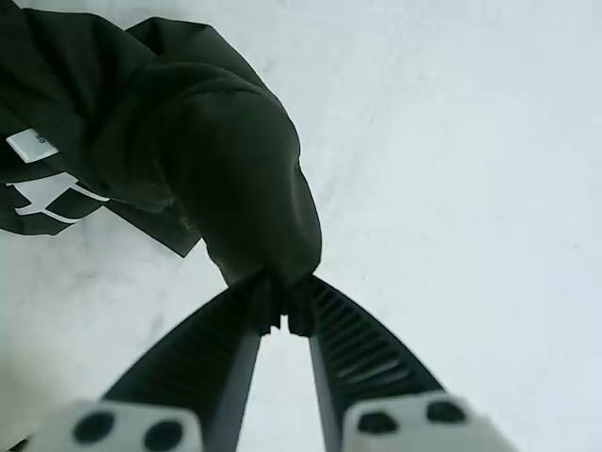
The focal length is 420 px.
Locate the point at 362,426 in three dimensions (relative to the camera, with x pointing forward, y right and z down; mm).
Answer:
(76, 9, 35)

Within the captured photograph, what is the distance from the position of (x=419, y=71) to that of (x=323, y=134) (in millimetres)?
100

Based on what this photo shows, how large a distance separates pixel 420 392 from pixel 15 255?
0.27 meters

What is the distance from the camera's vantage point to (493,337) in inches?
14.25

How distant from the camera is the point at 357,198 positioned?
32.5 centimetres

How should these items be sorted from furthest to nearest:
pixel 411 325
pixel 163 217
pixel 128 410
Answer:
pixel 411 325 > pixel 163 217 > pixel 128 410

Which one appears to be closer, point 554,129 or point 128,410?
point 128,410

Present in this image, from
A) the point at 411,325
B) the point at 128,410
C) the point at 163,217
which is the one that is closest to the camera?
the point at 128,410

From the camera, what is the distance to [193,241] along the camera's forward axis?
283 mm

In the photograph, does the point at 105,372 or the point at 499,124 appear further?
the point at 499,124

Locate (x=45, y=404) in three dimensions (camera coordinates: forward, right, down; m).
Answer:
(0.265, -0.165, 0.111)

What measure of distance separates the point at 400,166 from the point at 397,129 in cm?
2.9

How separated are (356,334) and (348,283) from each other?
22.0 centimetres

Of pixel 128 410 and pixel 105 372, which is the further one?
pixel 105 372

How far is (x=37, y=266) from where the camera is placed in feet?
0.86

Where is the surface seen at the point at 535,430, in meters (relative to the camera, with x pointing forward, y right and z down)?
(0.378, 0.201, 0.182)

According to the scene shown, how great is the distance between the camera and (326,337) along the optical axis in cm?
10.4

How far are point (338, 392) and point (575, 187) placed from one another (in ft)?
1.28

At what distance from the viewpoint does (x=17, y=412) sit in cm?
26.0

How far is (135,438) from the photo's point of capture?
0.07 metres

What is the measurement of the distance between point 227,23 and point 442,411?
0.958 feet

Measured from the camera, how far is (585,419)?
1.297 feet

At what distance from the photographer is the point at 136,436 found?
6.9cm
